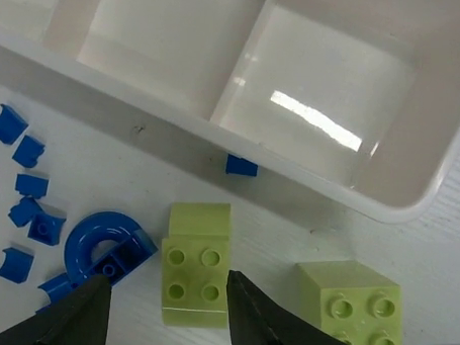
> Which half of a mirrored copy of this photo contains the part of the white three-compartment tray at (347,87), left or right?
left
> Suppose someone pokes the white three-compartment tray at (347,87) so it slides left in the picture; does it go toward the centre or away from the centre of the frame?
toward the centre
